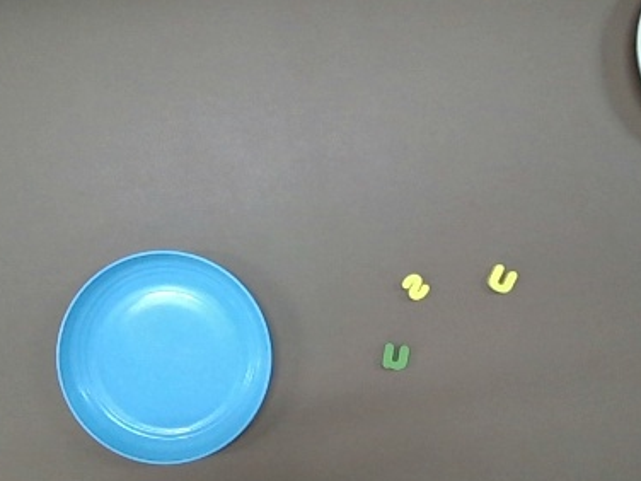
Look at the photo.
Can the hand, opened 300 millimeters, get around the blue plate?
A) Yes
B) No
A
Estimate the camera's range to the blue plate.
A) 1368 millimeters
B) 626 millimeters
B
